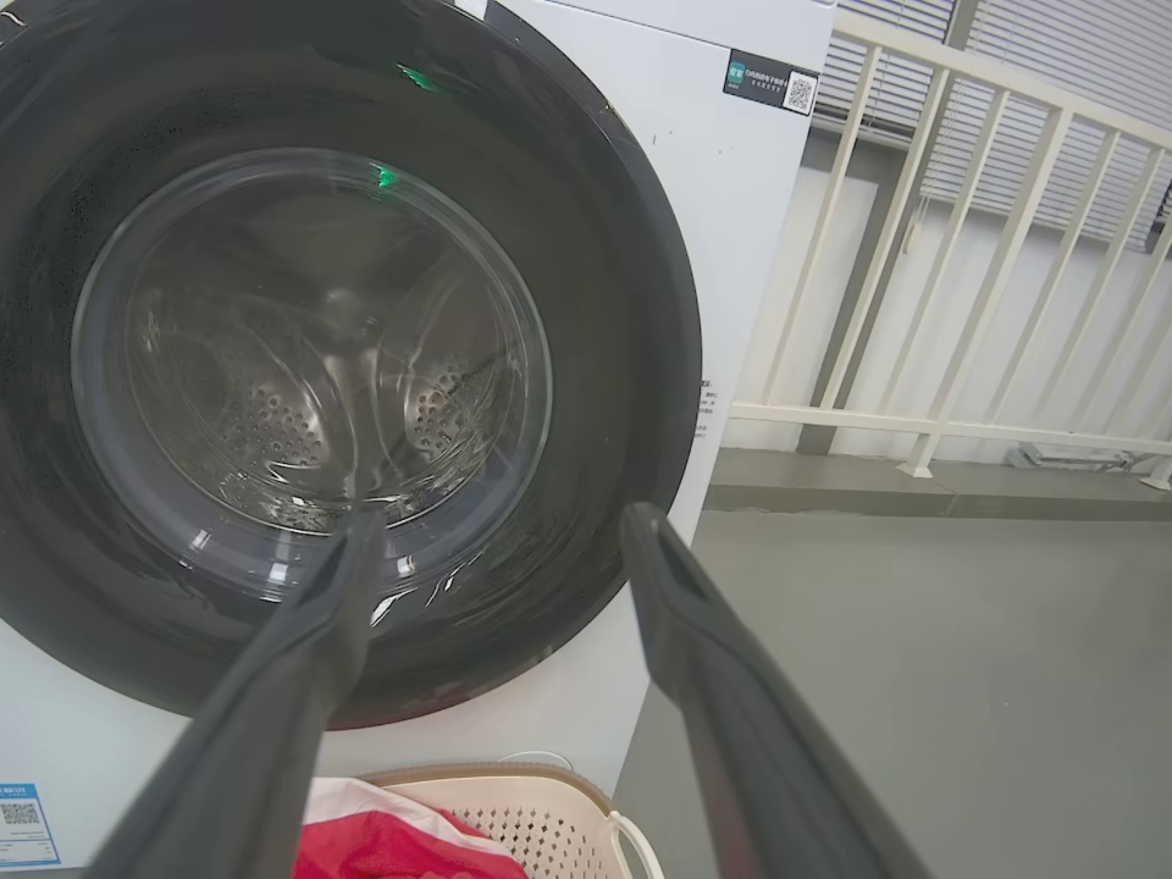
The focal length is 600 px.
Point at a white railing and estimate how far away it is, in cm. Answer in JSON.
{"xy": [1095, 352], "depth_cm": 180.2}
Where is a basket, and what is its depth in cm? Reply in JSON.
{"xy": [536, 807], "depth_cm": 56.3}
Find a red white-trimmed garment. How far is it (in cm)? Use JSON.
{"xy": [374, 838], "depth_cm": 50.3}
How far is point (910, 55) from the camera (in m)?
1.26
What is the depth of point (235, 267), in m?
0.38
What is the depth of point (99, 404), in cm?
39.0
